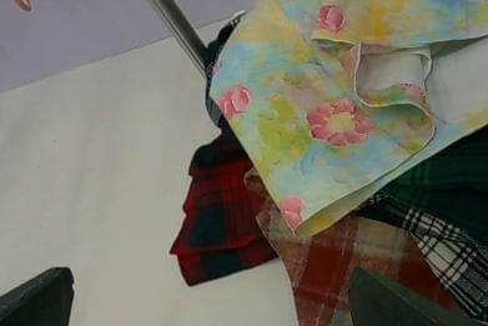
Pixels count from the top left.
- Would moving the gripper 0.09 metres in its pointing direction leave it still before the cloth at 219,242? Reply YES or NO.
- YES.
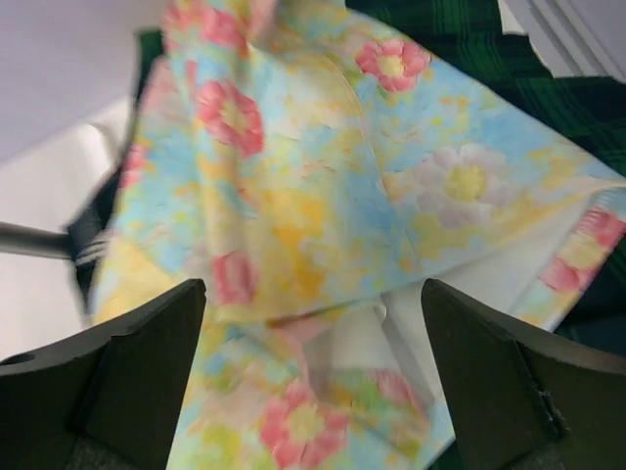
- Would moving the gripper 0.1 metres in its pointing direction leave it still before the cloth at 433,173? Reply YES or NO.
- NO.
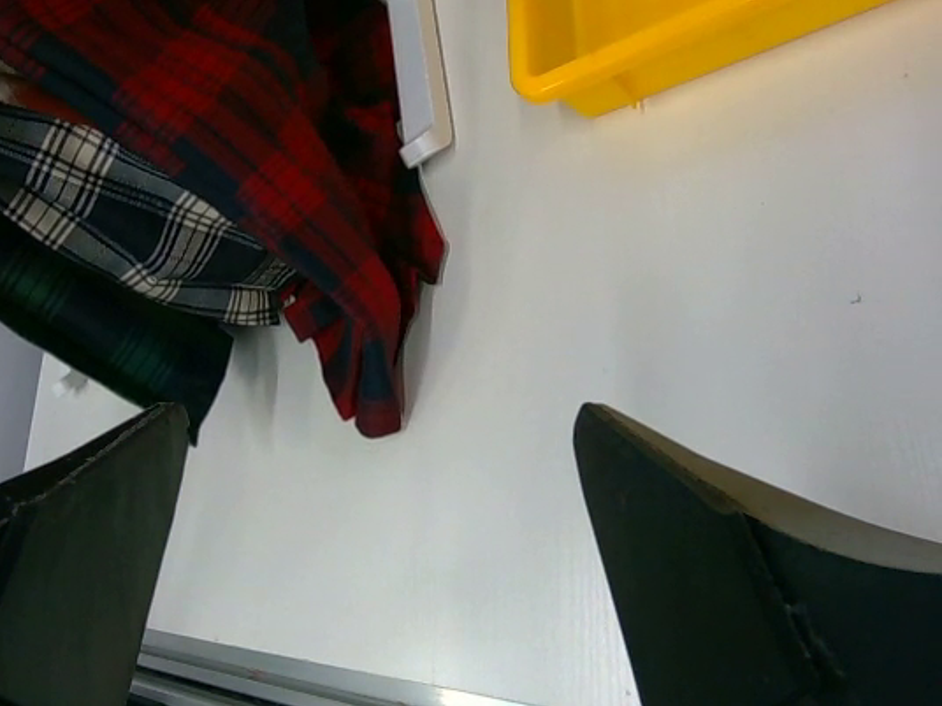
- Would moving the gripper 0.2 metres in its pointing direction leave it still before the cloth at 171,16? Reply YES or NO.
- YES.
